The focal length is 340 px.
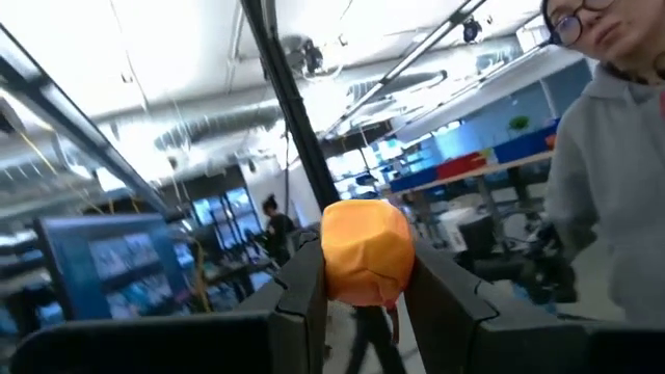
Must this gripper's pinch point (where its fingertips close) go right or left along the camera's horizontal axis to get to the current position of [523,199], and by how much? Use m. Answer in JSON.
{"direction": "right", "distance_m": 2.180}

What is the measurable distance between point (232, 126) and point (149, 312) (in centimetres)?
367.9

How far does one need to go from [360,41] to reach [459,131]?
1.989 meters

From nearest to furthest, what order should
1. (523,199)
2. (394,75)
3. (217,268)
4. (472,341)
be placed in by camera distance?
1. (472,341)
2. (217,268)
3. (523,199)
4. (394,75)

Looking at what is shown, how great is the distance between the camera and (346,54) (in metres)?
4.119

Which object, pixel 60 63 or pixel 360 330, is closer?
pixel 360 330

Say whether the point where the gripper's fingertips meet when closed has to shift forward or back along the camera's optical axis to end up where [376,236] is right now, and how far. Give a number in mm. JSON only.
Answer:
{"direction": "back", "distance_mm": 21}

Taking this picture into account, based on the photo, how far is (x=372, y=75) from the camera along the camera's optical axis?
15.543 ft

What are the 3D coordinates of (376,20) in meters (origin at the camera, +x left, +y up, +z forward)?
(-0.451, 1.846, 3.629)

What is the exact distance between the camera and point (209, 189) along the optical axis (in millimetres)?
4476

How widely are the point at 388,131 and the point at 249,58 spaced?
7.402ft

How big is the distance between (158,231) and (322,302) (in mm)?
1448

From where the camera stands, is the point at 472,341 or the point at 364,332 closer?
the point at 472,341

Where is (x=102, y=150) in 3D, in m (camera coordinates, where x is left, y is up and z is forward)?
(1.848, 0.321, 2.647)

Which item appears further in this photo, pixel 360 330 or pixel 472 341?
pixel 360 330

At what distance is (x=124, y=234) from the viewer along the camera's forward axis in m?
1.105

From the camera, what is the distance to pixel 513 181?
3.918 meters

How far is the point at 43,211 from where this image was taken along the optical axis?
13.714 ft

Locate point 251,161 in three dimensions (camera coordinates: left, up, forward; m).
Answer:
(1.160, 0.404, 4.700)

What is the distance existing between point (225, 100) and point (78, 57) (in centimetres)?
167.8

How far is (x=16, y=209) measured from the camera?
12.703 feet

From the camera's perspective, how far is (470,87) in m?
4.807

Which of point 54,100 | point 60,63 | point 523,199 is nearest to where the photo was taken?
point 54,100

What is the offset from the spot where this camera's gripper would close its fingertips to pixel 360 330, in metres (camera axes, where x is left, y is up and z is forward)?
(-0.035, -0.238, 0.504)

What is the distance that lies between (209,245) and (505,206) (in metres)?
3.459

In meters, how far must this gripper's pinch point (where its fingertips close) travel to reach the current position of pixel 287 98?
0.560

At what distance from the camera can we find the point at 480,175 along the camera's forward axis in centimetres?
396.2
